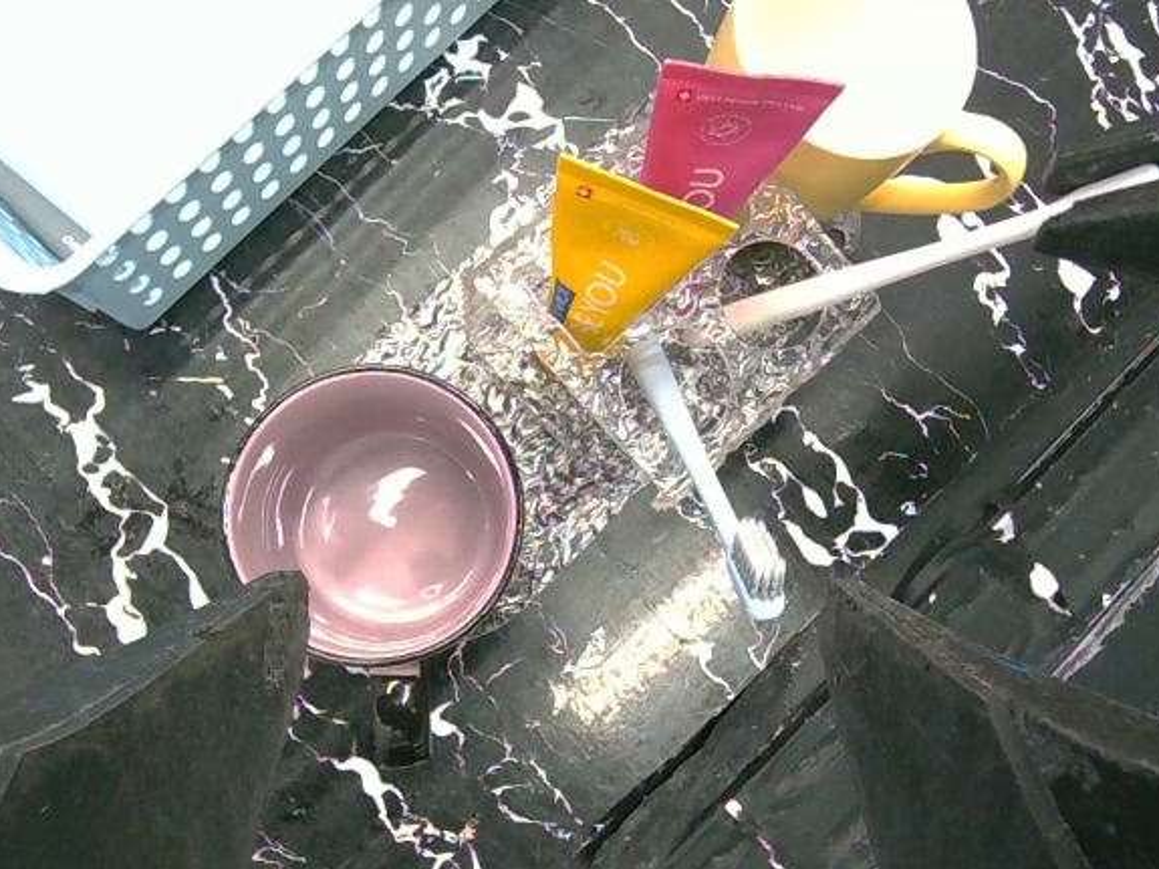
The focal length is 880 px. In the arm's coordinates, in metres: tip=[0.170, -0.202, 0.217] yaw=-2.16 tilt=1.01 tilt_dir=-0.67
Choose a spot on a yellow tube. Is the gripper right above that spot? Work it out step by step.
Yellow tube: at (635, 236)
Going straight down, the gripper lands at: (501, 598)
Gap right in the picture ≈ 0.027 m
Gap up in the picture ≈ 0.093 m
Picture right, in the arm's axes = (cos(yaw), sin(yaw)) = (cos(-2.16), sin(-2.16)) = (-0.556, -0.831)
Picture up, in the arm's axes = (-sin(yaw), cos(yaw)) = (0.831, -0.556)
Move = gap right · picture right + gap up · picture up = 0.027 · (-0.556, -0.831) + 0.093 · (0.831, -0.556) = (0.062, -0.074) m
New position = tip + move = (0.170, -0.202) + (0.062, -0.074) = (0.232, -0.276) m
Length of the move = √(0.062² + (-0.074)²) = 0.097 m
Lined up (within 0.02 m)? 0.097 ≥ 0.02, so no
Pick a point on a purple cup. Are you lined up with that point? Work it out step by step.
Purple cup: at (373, 503)
Going straight down, the gripper lands at: (501, 598)
Gap right in the picture ≈ -0.050 m
Gap up in the picture ≈ 0.037 m
Picture right, in the arm's axes = (cos(yaw), sin(yaw)) = (cos(-2.16), sin(-2.16)) = (-0.556, -0.831)
Picture up, in the arm's axes = (-sin(yaw), cos(yaw)) = (0.831, -0.556)
Move = gap right · picture right + gap up · picture up = -0.050 · (-0.556, -0.831) + 0.037 · (0.831, -0.556) = (0.059, 0.021) m
New position = tip + move = (0.170, -0.202) + (0.059, 0.021) = (0.229, -0.181) m
Length of the move = √(0.059² + 0.021²) = 0.063 m
Lined up (within 0.02 m)? 0.063 ≥ 0.02, so no
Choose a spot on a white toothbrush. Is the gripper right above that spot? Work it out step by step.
White toothbrush: at (748, 543)
Going straight down, the gripper lands at: (501, 598)
Gap right in the picture ≈ 0.052 m
Gap up in the picture ≈ 0.013 m
Picture right, in the arm's axes = (cos(yaw), sin(yaw)) = (cos(-2.16), sin(-2.16)) = (-0.556, -0.831)
Picture up, in the arm's axes = (-sin(yaw), cos(yaw)) = (0.831, -0.556)
Move = gap right · picture right + gap up · picture up = 0.052 · (-0.556, -0.831) + 0.013 · (0.831, -0.556) = (-0.018, -0.050) m
New position = tip + move = (0.170, -0.202) + (-0.018, -0.050) = (0.152, -0.252) m
Length of the move = √((-0.018)² + (-0.050)²) = 0.053 m
Lined up (within 0.02 m)? 0.053 ≥ 0.02, so no
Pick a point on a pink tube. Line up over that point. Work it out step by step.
Pink tube: at (730, 119)
Going straight down, the gripper lands at: (501, 598)
Gap right in the picture ≈ 0.053 m
Gap up in the picture ≈ 0.127 m
Picture right, in the arm's axes = (cos(yaw), sin(yaw)) = (cos(-2.16), sin(-2.16)) = (-0.556, -0.831)
Picture up, in the arm's axes = (-sin(yaw), cos(yaw)) = (0.831, -0.556)
Move = gap right · picture right + gap up · picture up = 0.053 · (-0.556, -0.831) + 0.127 · (0.831, -0.556) = (0.076, -0.115) m
New position = tip + move = (0.170, -0.202) + (0.076, -0.115) = (0.246, -0.317) m
Length of the move = √(0.076² + (-0.115)²) = 0.138 m
Lined up before moving (within 0.02 m)? 0.138 ≥ 0.02, so no
